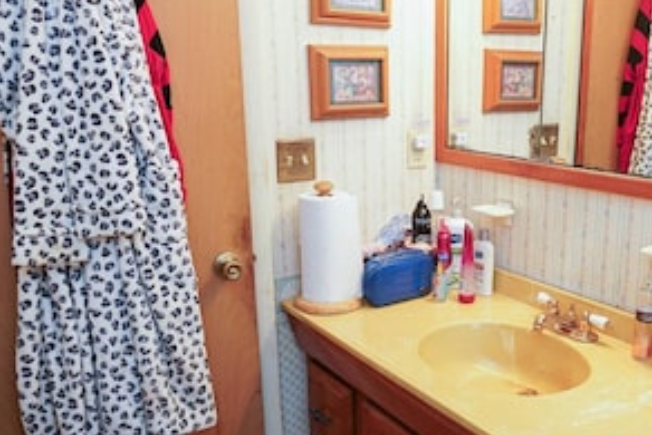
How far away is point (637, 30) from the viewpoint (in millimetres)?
1502

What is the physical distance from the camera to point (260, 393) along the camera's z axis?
6.54ft

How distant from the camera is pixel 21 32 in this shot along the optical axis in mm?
1526

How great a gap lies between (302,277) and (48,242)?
680 millimetres

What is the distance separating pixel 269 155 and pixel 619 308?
1.07 m

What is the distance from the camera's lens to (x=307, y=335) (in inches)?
75.9

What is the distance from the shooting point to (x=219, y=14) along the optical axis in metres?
1.76

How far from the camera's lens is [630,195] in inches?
59.2

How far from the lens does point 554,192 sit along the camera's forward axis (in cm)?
174

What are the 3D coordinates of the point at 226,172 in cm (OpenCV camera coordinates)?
(-26, -12, 183)

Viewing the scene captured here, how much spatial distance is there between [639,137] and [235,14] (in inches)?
43.1

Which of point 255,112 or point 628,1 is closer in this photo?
point 628,1

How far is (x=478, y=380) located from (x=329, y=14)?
3.67ft

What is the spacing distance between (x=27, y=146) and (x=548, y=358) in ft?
4.40

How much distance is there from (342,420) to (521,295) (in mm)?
647

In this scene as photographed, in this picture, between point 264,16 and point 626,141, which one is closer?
point 626,141

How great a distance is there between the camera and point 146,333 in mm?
1672

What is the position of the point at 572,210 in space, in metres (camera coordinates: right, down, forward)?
(0.69, -0.02, 1.69)

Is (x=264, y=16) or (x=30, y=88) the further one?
(x=264, y=16)

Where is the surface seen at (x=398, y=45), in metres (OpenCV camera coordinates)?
(0.24, -0.54, 2.03)

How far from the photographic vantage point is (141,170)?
164 centimetres
